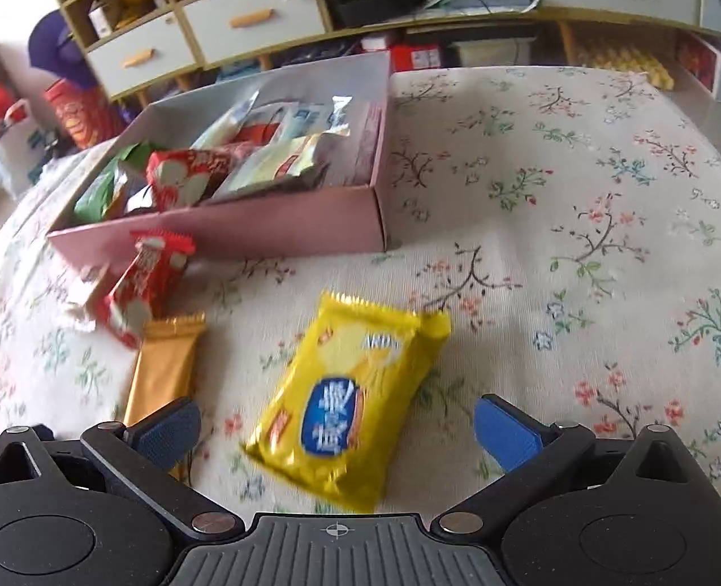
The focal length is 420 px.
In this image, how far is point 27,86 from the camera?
4.121 ft

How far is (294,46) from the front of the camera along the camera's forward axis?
0.982 m

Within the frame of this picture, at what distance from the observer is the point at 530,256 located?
204 mm

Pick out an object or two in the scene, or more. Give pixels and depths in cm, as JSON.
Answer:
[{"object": "glossy yellow snack packet", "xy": [349, 393], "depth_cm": 15.7}]

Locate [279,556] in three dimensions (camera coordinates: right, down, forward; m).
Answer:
(-0.011, 0.036, 0.049)

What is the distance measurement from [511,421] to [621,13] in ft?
3.694

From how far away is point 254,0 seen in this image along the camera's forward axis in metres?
0.844

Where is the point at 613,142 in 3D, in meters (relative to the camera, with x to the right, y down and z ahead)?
(0.182, -0.108, 0.250)

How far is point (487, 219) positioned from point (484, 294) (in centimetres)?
5.3

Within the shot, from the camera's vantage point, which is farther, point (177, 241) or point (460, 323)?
point (177, 241)

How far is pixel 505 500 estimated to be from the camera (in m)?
0.062

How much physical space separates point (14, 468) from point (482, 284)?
0.196 m

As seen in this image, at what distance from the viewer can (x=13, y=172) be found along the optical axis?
127.1cm

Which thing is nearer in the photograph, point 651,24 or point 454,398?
point 454,398

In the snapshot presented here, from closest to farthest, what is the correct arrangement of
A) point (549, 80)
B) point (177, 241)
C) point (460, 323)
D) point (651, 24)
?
point (460, 323)
point (177, 241)
point (549, 80)
point (651, 24)

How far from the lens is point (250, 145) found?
0.934ft

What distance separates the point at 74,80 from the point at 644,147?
60.09 inches
